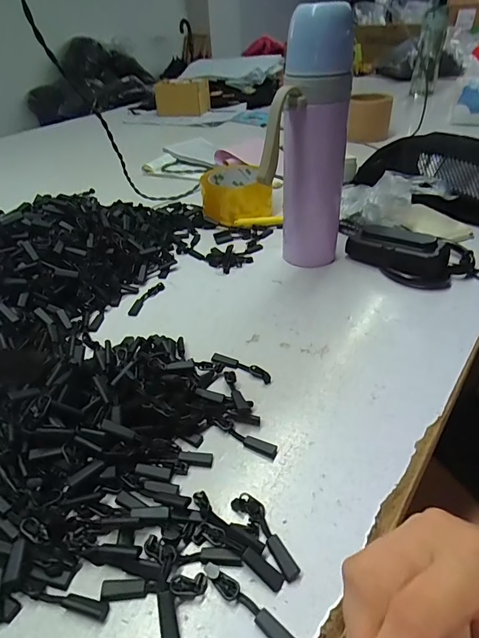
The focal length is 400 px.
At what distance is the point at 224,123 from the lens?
3.366 ft

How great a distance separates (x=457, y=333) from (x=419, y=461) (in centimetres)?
15.0

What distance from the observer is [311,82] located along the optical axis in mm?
353

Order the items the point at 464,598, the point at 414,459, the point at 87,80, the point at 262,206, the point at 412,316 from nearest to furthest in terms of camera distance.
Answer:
the point at 464,598 → the point at 414,459 → the point at 412,316 → the point at 262,206 → the point at 87,80

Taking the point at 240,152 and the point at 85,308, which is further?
the point at 240,152

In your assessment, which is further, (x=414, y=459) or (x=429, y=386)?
(x=429, y=386)

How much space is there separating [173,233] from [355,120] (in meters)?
0.610

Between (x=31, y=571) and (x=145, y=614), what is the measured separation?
7.1cm

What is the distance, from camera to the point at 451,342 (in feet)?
1.196

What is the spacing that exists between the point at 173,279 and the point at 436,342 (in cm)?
28.5

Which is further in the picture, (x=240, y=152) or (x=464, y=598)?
(x=240, y=152)

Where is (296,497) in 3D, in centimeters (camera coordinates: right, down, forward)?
(3.6, 11.5, 25.9)

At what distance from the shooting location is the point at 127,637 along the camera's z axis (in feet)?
0.677

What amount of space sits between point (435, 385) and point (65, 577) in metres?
0.289

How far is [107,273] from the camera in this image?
0.450 metres

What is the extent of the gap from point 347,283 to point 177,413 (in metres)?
0.248

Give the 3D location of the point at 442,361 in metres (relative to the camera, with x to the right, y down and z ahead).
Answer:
(0.175, 0.036, 0.348)

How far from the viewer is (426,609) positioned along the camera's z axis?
0.149 m

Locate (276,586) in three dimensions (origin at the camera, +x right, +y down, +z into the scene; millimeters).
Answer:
(20, 145, 220)

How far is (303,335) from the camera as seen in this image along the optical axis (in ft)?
1.247

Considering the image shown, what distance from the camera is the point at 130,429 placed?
28.3 centimetres

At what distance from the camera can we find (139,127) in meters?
1.095

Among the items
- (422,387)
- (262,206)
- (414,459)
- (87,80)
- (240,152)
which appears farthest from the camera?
(87,80)
